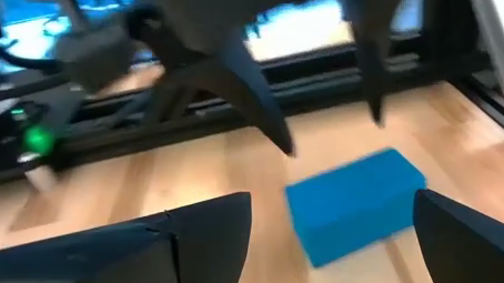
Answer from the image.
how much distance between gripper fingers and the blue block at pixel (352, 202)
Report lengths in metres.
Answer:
About 0.045 m.
